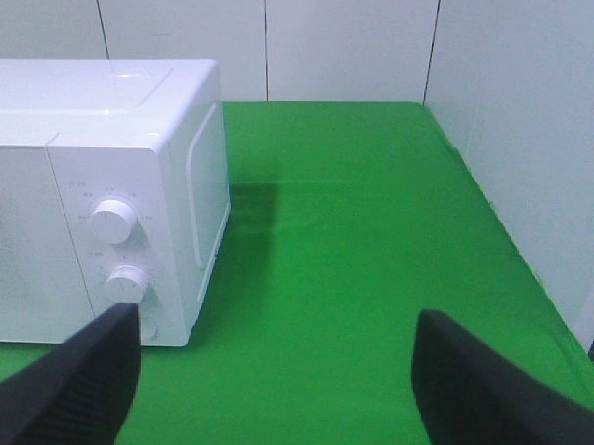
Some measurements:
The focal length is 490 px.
How far are you from the white box-shaped microwave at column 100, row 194? Measure from the fingertips. about 0.354 metres
